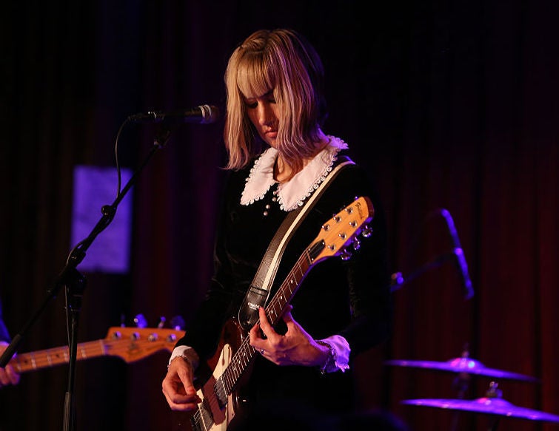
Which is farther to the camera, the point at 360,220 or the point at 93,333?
the point at 93,333

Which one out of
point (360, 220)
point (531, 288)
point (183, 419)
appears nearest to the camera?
point (360, 220)

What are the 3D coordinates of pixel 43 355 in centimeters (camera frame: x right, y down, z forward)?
(-111, 66, 653)

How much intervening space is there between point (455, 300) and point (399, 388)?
742 mm

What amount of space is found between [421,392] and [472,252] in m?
1.01

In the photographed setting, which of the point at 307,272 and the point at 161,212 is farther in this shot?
the point at 161,212

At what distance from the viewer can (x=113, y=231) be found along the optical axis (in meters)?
9.23

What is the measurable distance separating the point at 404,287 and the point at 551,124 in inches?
62.8

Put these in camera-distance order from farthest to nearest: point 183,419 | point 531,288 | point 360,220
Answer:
point 531,288, point 183,419, point 360,220

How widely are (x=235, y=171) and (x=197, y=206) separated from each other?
3.84 metres

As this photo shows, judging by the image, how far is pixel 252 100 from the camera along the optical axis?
4.72m

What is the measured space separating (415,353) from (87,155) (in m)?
2.50

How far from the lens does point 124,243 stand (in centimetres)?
924

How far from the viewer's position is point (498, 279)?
27.1 ft

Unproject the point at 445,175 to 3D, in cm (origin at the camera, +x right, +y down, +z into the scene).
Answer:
(105, -25, 885)

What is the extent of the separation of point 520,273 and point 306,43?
12.3 ft

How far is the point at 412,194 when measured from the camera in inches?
359

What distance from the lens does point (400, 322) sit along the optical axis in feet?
29.5

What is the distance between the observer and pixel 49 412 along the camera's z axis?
8.90m

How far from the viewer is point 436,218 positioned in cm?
892

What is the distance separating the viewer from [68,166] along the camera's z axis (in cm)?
918

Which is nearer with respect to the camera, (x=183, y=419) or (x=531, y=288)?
(x=183, y=419)

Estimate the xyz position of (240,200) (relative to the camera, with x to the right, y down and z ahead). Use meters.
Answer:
(-0.14, -0.05, 4.95)
